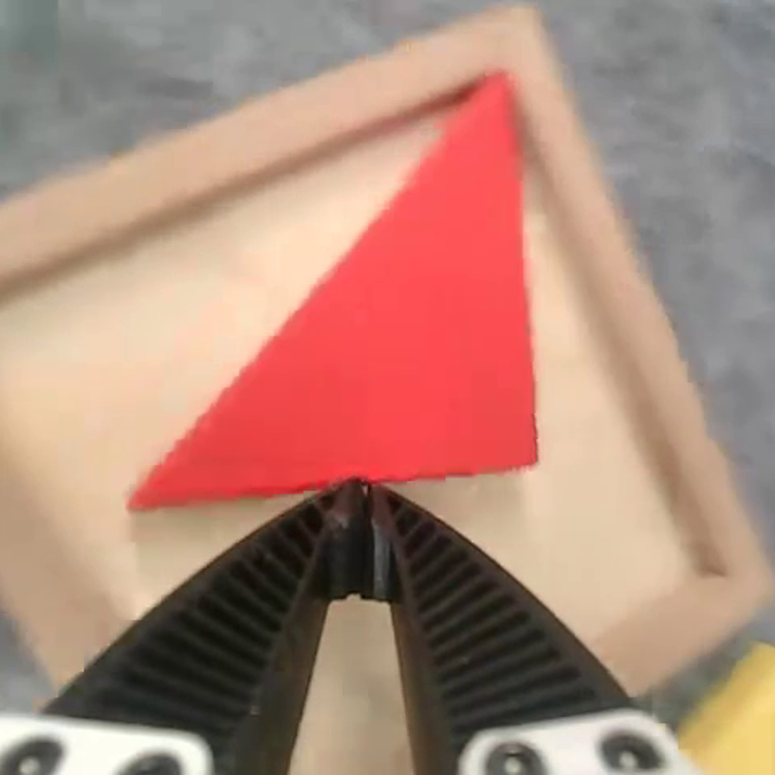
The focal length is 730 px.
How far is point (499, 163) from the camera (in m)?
0.136
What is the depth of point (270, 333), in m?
0.131
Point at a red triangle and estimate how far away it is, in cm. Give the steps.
Location: (394, 364)
Endpoints: (315, 289), (524, 466)
Span in the image = √((524 - 315)² + (466 - 289)²) = 274 px
Real span ≈ 5.0 cm
Depth = focal length × real span / span in the image = 730 × 5.0 / 274 = 13.3 cm
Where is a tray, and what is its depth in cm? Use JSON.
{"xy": [202, 154], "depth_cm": 12.4}
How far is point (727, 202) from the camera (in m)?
0.153
